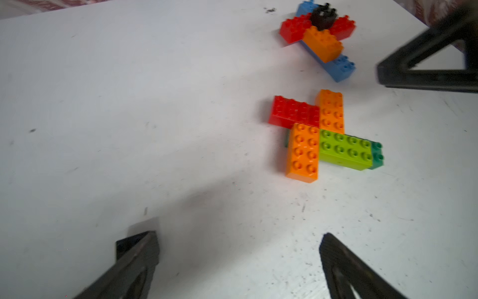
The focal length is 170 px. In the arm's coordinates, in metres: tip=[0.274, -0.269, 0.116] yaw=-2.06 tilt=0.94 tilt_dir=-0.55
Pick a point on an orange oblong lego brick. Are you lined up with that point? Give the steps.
Orange oblong lego brick: pixel (329, 100)
Where the gripper would land, going straight down: (230, 239)
Error right in the picture ≈ 0.131 m
Error up in the picture ≈ 0.158 m
Picture right, in the arm's axes = (cos(yaw), sin(yaw)) = (cos(-2.06), sin(-2.06)) = (-0.470, -0.883)
Picture up, in the arm's axes = (-sin(yaw), cos(yaw)) = (0.883, -0.470)
Move = error right · picture right + error up · picture up = 0.131 · (-0.470, -0.883) + 0.158 · (0.883, -0.470) = (0.078, -0.190) m
Target = tip + move = (0.274, -0.269) + (0.078, -0.190) = (0.352, -0.459) m
Length of the move = √(0.078² + (-0.190)²) = 0.205 m
Lined up (within 0.02 m)? 0.205 ≥ 0.02, so no
